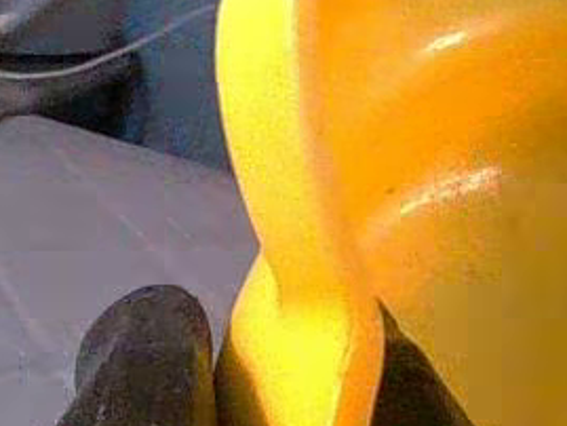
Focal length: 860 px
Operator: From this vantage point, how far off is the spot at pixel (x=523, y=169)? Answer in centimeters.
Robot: approx. 13.5 centimeters
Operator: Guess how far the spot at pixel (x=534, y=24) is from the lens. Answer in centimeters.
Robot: approx. 12.2 centimeters
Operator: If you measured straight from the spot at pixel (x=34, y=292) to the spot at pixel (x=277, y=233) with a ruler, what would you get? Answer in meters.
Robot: approx. 0.304 meters
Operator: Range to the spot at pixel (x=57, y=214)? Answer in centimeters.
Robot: approx. 44.4 centimeters
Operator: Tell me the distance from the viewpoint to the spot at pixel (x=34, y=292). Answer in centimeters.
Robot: approx. 35.1 centimeters
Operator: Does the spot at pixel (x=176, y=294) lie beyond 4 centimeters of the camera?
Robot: yes
